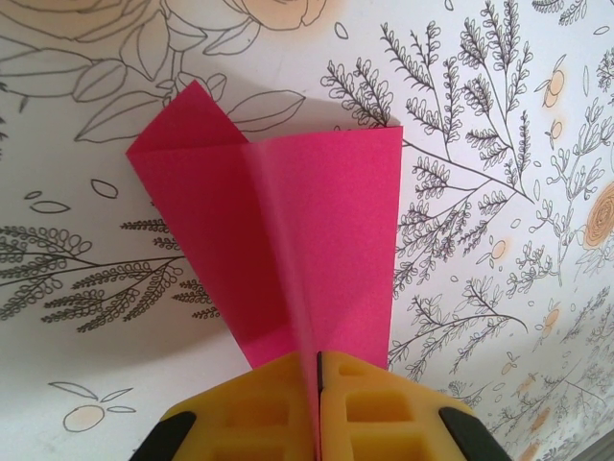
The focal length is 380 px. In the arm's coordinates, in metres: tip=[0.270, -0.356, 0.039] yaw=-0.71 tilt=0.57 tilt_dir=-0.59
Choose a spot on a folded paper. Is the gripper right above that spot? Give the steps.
Folded paper: at (330, 230)
Spot straight below the gripper: (280, 327)
Gap right in the image ~ 0.017 m
Gap up in the image ~ 0.026 m
Image right, in the arm's axes = (cos(yaw), sin(yaw)) = (cos(-0.71), sin(-0.71)) = (0.758, -0.652)
Image up, in the arm's axes = (-sin(yaw), cos(yaw)) = (0.652, 0.758)
Move = gap right * image right + gap up * image up = 0.017 * (0.758, -0.652) + 0.026 * (0.652, 0.758) = (0.030, 0.009) m
Target = tip + move = (0.270, -0.356) + (0.030, 0.009) = (0.300, -0.347) m
Distance to move = sqrt(0.030**2 + 0.009**2) = 0.031 m
Lined up (within 0.02 m)? 0.031 >= 0.02, so no
